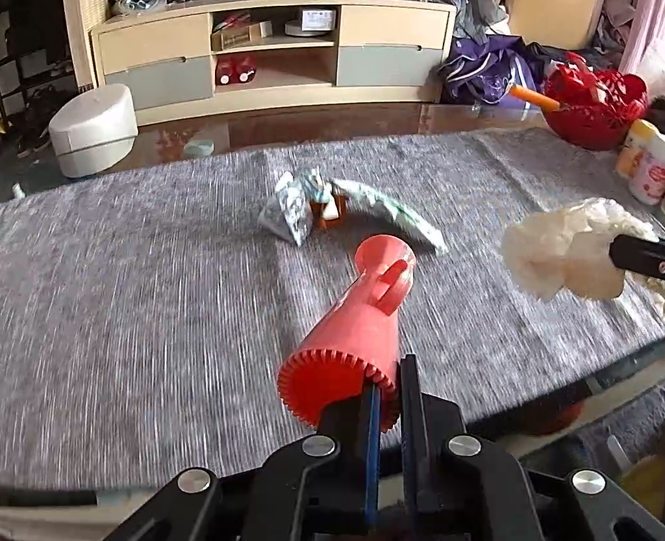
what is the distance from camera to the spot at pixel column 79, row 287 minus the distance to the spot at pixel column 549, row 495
28cm.
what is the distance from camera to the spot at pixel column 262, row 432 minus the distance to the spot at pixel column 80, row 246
-13cm.
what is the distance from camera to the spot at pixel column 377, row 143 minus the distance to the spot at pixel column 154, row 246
15cm.
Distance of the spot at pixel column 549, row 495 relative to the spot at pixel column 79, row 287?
40cm.
